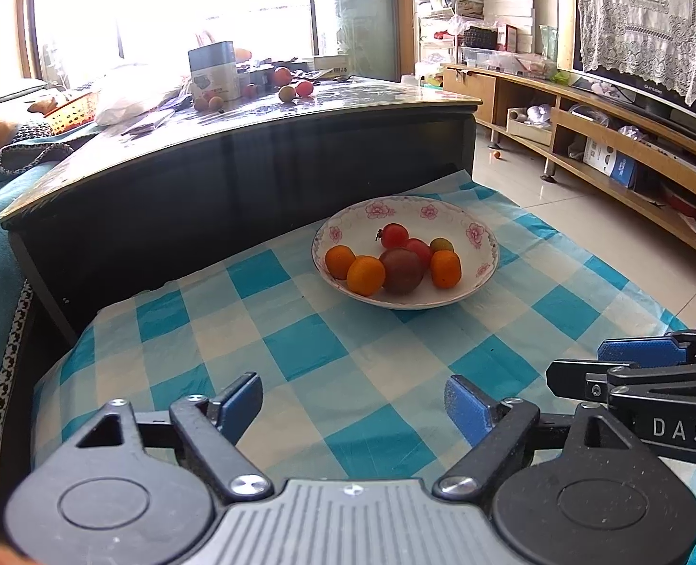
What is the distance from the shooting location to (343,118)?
379 millimetres

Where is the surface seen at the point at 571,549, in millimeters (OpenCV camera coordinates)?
(35, 41, 35)

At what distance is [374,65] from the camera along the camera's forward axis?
2540mm

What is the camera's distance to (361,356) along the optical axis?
0.285 metres

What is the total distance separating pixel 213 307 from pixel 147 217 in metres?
0.137

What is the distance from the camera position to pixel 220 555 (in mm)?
40

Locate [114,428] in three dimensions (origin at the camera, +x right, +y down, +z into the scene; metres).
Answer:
(-0.061, 0.037, 0.073)

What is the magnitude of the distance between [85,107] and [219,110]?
92.0 centimetres

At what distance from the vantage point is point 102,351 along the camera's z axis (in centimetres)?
29.2

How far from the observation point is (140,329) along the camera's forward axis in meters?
0.315

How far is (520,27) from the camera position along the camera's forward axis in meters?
1.348

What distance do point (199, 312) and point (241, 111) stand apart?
0.291 m

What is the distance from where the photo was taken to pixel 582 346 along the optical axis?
0.868ft

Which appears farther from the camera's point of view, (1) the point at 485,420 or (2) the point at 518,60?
(2) the point at 518,60

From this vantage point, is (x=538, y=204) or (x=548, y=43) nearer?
(x=538, y=204)

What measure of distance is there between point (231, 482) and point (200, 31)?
3255 mm

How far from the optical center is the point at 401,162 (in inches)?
17.52

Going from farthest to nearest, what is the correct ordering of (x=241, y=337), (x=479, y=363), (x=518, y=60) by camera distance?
(x=518, y=60)
(x=241, y=337)
(x=479, y=363)

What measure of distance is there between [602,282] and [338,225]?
0.996 feet

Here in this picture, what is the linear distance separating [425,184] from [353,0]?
8.878 ft

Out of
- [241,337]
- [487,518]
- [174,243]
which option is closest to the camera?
[487,518]

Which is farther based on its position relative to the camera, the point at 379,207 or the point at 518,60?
the point at 518,60

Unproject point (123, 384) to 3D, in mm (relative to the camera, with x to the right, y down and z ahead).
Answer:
(-202, 89, 264)
